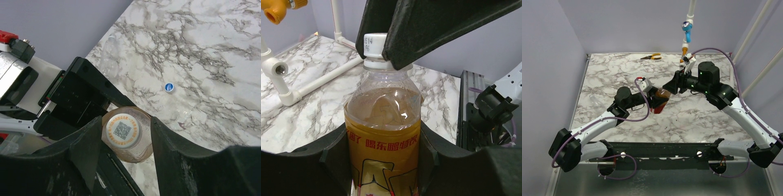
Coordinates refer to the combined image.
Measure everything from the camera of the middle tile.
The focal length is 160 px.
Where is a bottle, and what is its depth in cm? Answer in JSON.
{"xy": [383, 123], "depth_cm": 9.0}
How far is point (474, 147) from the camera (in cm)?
44.4
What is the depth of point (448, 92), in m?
0.609
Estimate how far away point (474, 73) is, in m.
0.708
